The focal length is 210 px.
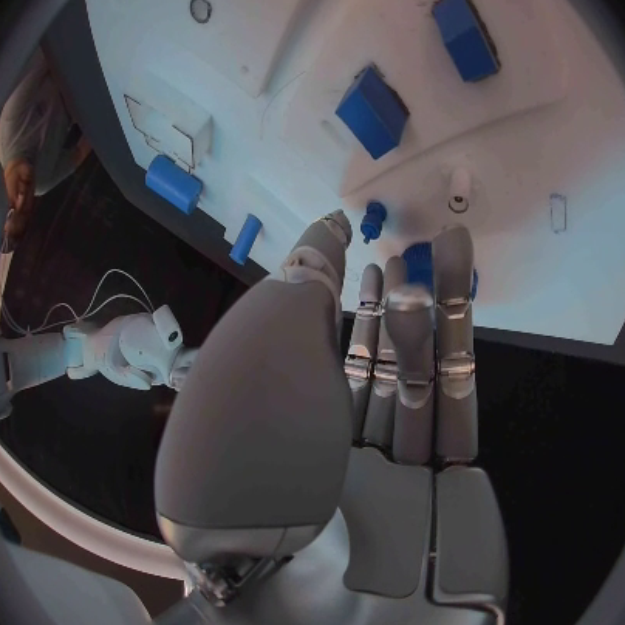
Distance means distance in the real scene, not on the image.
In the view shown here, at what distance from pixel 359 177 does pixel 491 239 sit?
81mm

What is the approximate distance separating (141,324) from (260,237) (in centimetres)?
23.9

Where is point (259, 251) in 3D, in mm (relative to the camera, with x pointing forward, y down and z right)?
(264, -64, -70)

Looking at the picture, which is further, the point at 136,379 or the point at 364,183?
the point at 136,379

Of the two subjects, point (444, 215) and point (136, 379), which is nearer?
point (444, 215)

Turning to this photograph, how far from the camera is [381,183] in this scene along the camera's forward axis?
10.8cm

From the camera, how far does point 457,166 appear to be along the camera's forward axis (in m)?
0.073

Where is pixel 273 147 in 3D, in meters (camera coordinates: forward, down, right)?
(0.120, -0.086, -0.026)

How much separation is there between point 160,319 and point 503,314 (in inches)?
16.93

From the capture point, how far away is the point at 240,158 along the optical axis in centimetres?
14.3

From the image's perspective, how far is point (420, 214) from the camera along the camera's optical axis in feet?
0.361

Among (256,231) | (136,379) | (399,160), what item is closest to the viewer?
(399,160)

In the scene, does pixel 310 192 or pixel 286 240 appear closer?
pixel 310 192

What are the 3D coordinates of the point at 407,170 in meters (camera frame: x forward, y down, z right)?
(0.091, -0.058, 0.048)

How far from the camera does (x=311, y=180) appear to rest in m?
0.132

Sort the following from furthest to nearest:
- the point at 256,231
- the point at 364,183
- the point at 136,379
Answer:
the point at 136,379, the point at 256,231, the point at 364,183

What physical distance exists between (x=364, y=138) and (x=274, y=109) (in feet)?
0.206

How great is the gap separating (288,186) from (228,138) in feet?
0.179

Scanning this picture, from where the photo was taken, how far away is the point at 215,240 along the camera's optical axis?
0.386m

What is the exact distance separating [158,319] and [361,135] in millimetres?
346

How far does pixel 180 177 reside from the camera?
0.178 metres

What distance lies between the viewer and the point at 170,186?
175 millimetres

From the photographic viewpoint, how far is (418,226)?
0.118 metres
